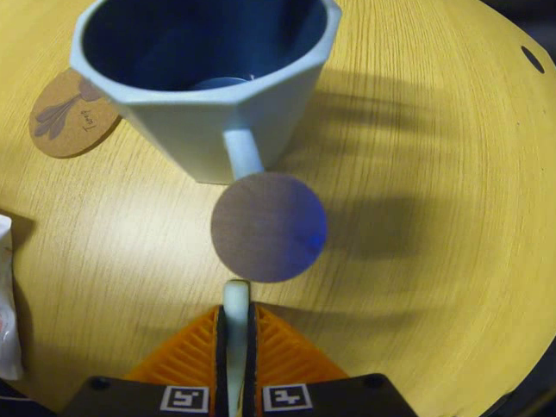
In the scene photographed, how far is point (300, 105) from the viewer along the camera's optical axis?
0.068 metres

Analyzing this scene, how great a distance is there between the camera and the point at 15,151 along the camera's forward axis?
119mm

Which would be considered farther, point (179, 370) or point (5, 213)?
point (5, 213)

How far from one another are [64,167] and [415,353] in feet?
0.794

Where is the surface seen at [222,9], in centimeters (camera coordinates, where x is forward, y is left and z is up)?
(7.6, 1.7, 8.3)

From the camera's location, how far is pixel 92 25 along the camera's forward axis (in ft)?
0.147

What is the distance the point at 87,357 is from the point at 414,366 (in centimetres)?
19.4

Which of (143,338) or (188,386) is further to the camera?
(143,338)

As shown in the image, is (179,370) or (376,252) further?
(376,252)

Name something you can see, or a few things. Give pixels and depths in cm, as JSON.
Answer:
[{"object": "yellow wooden desk", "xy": [443, 222], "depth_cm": 13.8}, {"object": "pale blue-grey faceted ceramic cup", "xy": [202, 59], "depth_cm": 10.4}, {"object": "round wooden disc", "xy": [270, 227], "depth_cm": 3.9}, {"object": "round cork coaster", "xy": [72, 115], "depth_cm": 12.6}, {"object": "pale mint plastic toothbrush", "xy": [234, 300], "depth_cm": 11.9}]

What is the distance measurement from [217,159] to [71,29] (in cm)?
21.8

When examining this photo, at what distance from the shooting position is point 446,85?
5.97 inches

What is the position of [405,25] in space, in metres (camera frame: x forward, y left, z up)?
(0.158, -0.112, 0.162)

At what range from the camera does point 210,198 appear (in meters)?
0.131

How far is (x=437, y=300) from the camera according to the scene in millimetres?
133

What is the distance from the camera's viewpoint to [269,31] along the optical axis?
0.083 metres

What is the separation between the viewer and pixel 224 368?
0.084 metres

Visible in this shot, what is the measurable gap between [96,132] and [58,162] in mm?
33
